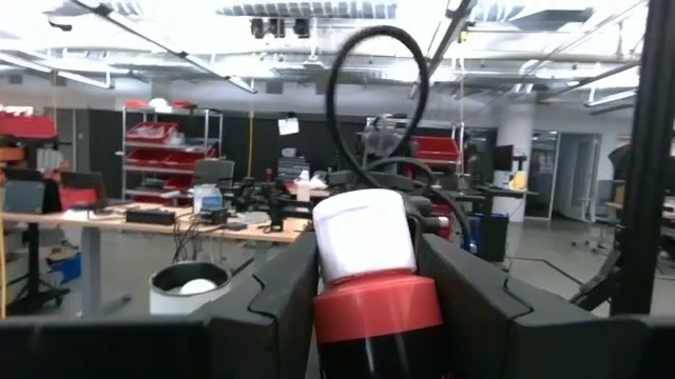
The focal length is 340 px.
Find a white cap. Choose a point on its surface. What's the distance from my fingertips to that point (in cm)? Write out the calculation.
Where the fingertips would meet: at (372, 252), depth: about 11.0 cm
White cap: at (362, 230), depth: about 8.7 cm
Forward = object depth - fingertip depth = 8.7 - 11.0 = -2.3 cm
Right of the fingertips: about -0.5 cm
Down from the fingertips: about -0.9 cm
Total distance = sqrt(forward^2 + right^2 + down^2) = sqrt((-2.3)^2 + (-0.5)^2 + (-0.9)^2) = 2.5 cm
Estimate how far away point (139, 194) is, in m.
4.499
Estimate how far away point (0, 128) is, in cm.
201.6
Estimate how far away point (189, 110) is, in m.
4.657
